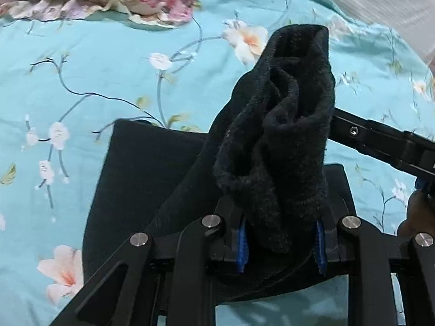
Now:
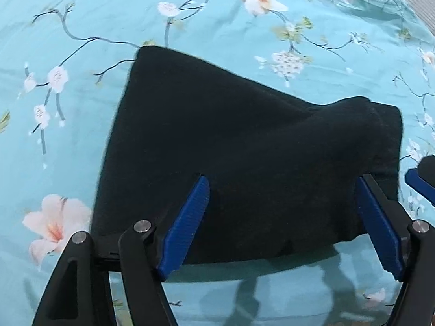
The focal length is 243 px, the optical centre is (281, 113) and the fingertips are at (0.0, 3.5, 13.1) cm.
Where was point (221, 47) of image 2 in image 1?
[212, 101]
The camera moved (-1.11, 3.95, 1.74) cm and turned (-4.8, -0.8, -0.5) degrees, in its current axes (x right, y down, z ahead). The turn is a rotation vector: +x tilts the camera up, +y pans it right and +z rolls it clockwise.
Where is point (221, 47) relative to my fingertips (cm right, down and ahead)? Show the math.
Match in image 1: (212, 101)
Lens distortion: too large to triangulate
Depth by eye ≈ 28.6 cm
Right of the camera ≈ -7.4 cm
Down from the camera ≈ -8.1 cm
Offset = (right, down, depth) − fingertips = (-7.4, -8.1, 28.6) − (0.0, 3.5, 13.1) = (-7.4, -11.6, 15.5) cm
Is that point where the fingertips would close? no
